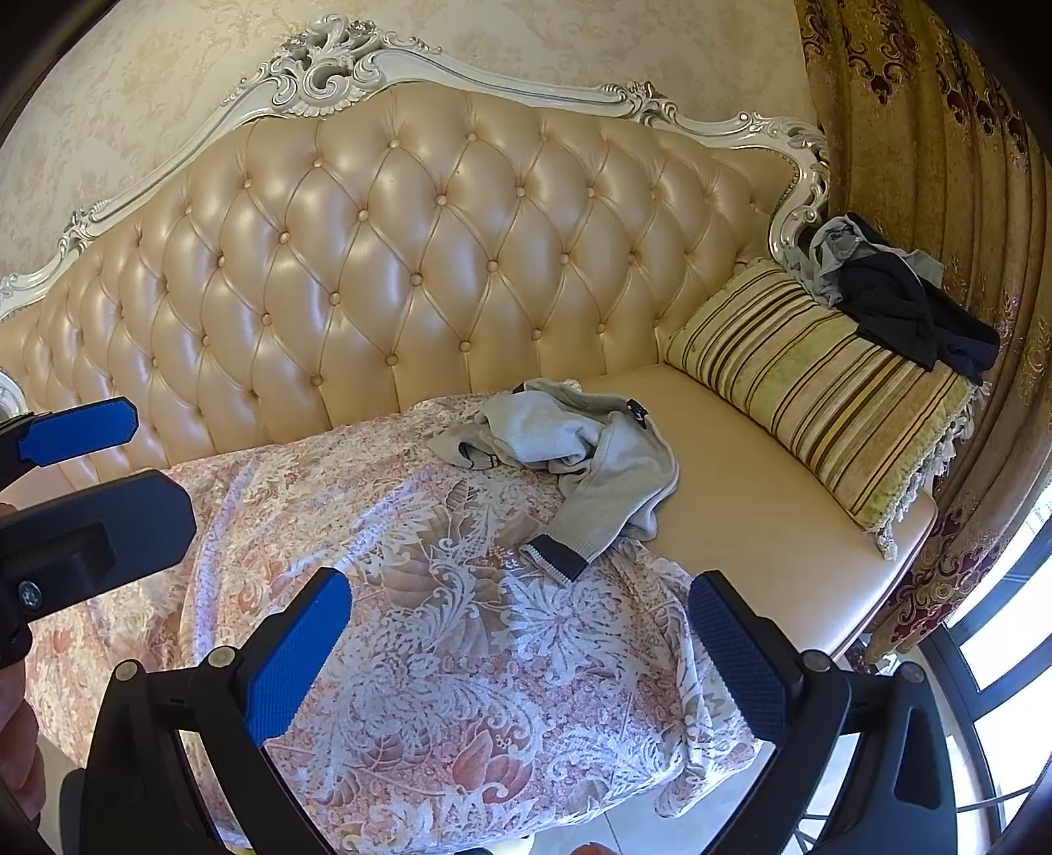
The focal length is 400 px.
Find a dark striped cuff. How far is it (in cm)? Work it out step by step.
Location: (556, 556)
Endpoints: (530, 540), (579, 576)
Apparent span = sqrt((579 - 530)^2 + (576 - 540)^2) = 61 px
Real span: about 6.5 cm
Depth = focal length * real span / apparent span = 400 * 6.5 / 61 = 42.6 cm
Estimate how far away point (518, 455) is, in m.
0.443
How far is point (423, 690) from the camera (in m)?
0.296
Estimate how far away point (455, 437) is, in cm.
55.4
